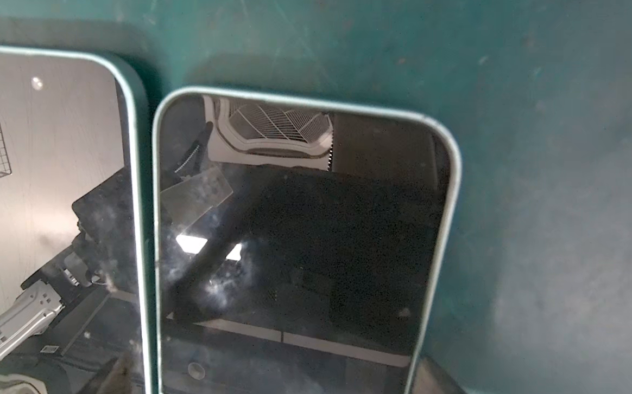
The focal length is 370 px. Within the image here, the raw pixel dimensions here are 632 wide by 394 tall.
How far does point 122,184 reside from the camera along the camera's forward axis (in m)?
0.096

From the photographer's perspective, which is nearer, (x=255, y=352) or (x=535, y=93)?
(x=535, y=93)

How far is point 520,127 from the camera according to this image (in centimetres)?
8.5

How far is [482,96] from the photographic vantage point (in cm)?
8.4

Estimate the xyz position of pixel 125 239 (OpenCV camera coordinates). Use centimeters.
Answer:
(-5.6, 1.2, 10.2)

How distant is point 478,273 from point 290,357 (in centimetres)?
5.4

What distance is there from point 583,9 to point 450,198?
0.141ft

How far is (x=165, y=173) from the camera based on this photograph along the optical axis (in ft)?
0.306

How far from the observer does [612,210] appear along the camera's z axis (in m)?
0.089

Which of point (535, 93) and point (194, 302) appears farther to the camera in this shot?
point (194, 302)

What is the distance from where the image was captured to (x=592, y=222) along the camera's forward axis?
3.54 inches

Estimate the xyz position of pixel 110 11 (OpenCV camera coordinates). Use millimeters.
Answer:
(-54, -46, 88)

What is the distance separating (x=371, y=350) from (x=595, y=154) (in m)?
0.066

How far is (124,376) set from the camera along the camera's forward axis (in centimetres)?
9.1

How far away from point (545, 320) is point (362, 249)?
1.83 inches

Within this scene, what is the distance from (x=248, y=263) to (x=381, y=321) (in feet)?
0.120

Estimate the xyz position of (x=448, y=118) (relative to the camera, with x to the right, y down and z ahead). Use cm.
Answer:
(2.9, -1.7, 8.7)

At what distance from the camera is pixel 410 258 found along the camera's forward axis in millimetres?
93

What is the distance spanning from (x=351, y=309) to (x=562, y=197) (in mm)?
53

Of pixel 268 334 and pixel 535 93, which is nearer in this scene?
pixel 535 93

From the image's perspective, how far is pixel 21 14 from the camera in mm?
91
